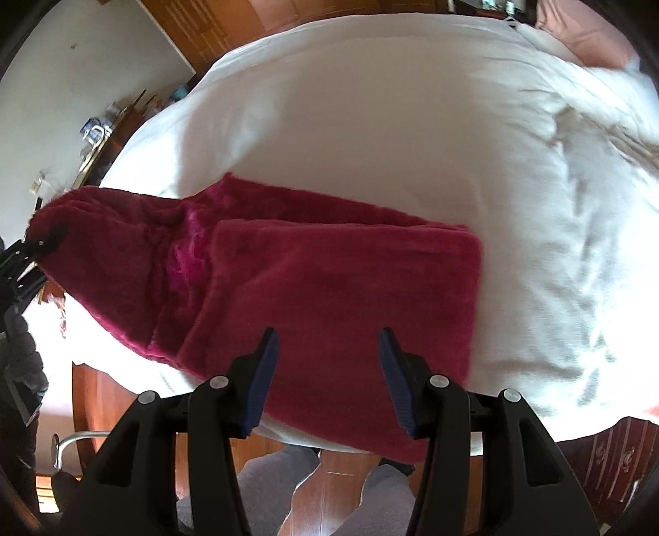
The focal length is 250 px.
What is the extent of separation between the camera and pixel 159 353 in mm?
263

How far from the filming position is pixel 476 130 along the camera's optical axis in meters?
0.253

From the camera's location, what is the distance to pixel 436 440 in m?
0.053

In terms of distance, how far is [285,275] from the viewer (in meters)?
0.228

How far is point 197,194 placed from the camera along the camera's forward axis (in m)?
0.349

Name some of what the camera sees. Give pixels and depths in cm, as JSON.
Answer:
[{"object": "wooden floor", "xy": [325, 487], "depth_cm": 67.1}]

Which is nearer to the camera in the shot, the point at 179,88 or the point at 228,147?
the point at 228,147

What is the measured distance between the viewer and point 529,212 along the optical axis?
0.212m

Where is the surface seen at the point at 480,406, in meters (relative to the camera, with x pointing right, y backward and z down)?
(0.054, -0.068, 0.048)

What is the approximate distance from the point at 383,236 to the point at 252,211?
0.164 m

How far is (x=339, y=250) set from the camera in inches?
8.53

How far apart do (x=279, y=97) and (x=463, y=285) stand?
42.4 cm

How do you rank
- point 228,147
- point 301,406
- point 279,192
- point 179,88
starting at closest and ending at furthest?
point 301,406 < point 279,192 < point 228,147 < point 179,88

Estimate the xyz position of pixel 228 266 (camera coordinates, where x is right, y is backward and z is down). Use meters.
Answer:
(-0.098, -0.247, -0.004)

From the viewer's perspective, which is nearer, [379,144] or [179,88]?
[379,144]

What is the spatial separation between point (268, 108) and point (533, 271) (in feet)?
1.531

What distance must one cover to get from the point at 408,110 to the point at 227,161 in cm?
29.5

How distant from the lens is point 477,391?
19.8cm
